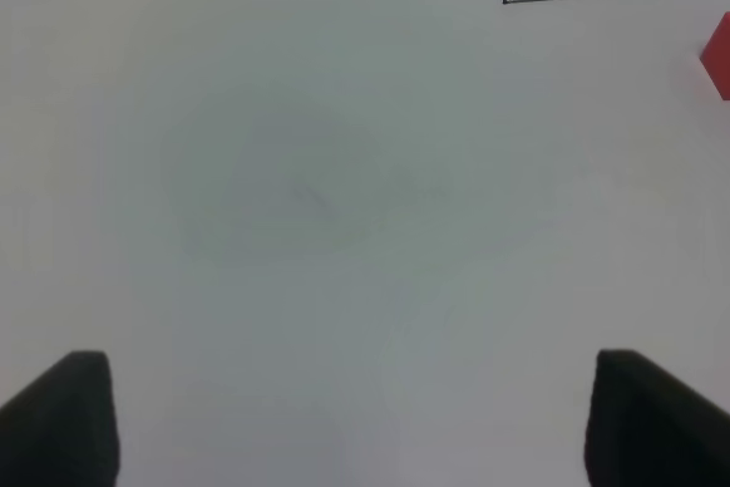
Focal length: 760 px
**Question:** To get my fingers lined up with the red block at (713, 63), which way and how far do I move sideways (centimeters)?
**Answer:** right 23.1 cm

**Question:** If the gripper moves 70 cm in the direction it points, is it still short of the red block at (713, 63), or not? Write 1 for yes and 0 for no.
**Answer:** 0

